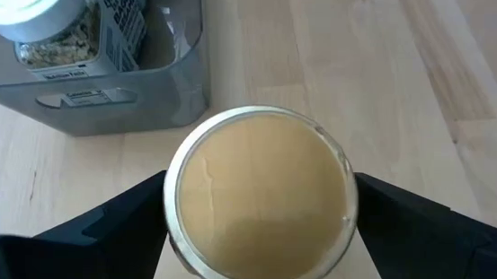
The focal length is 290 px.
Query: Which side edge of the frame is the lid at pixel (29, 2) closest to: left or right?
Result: left
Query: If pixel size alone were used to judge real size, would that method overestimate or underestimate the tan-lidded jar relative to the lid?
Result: overestimate
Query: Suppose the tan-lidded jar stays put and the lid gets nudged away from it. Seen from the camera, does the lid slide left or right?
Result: left
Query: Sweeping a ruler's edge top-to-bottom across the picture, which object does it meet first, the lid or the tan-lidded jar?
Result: the lid
